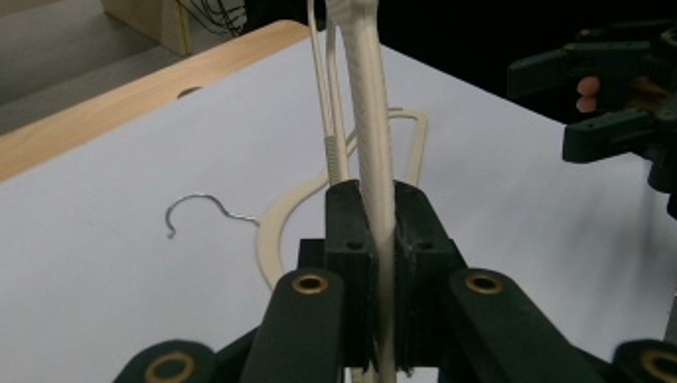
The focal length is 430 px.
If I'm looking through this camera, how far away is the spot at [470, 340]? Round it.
About 6 cm

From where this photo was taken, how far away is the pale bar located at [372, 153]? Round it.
About 9 cm

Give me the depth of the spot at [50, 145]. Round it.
About 44 cm

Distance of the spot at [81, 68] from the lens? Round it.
About 158 cm

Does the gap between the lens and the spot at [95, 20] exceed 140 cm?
Yep

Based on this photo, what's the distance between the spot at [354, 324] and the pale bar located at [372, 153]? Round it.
About 3 cm

